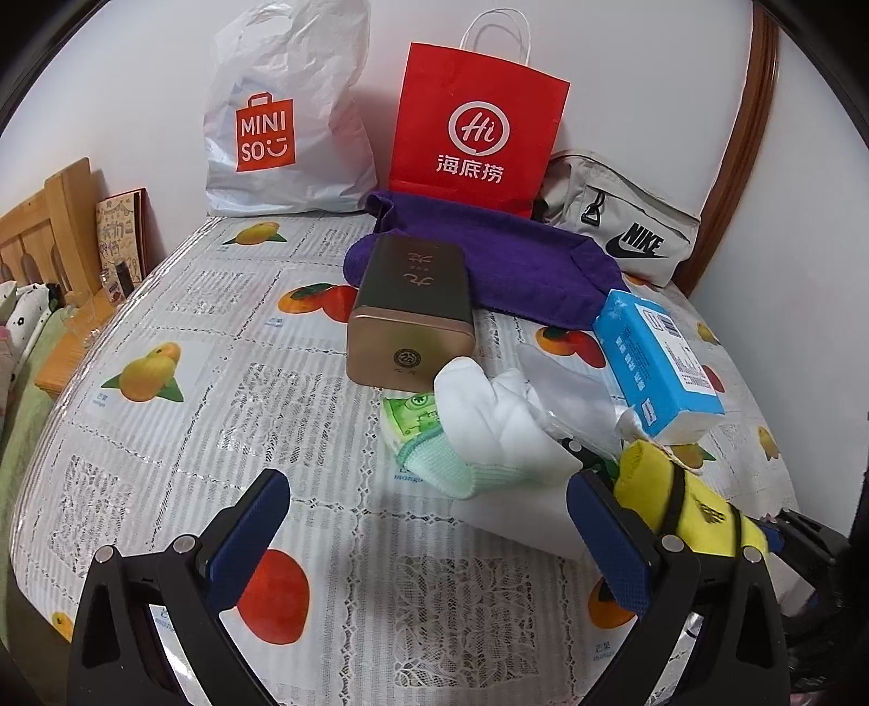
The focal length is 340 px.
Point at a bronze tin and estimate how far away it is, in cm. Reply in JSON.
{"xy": [413, 321], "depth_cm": 19.6}
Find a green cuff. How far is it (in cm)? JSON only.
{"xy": [460, 472], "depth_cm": 15.9}
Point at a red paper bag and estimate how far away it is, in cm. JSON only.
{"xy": [478, 131], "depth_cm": 36.4}
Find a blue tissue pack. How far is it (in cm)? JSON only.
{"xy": [660, 359], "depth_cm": 23.9}
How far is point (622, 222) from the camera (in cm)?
43.7
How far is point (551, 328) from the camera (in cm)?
32.4
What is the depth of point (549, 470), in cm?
16.0
